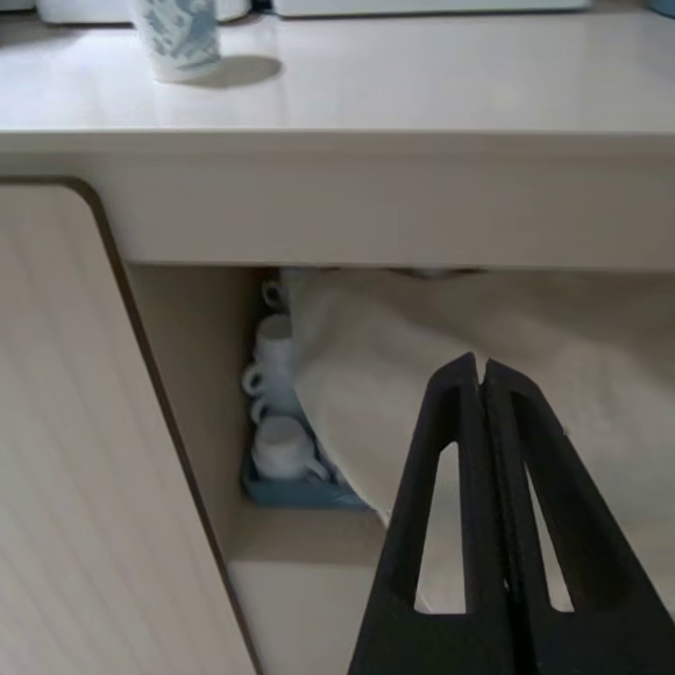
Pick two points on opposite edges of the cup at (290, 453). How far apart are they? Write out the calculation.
Actual span ≈ 7.0 cm
Opposite edges: (290, 480), (291, 418)
Span in pixels = √((291 - 290)² + (480 - 418)²) = 62 px
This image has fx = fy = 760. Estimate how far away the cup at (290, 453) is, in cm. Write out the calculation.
Distance from the camera = focal length · actual span / span in pixels = 760 · 7.0 / 62 = 85.8 cm
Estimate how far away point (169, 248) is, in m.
0.561
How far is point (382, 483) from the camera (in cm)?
79.9
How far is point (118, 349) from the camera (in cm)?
61.1
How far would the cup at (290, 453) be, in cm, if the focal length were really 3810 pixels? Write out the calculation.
Distance from the camera = focal length · actual span / span in pixels = 3810 · 7.0 / 62 = 430.2 cm
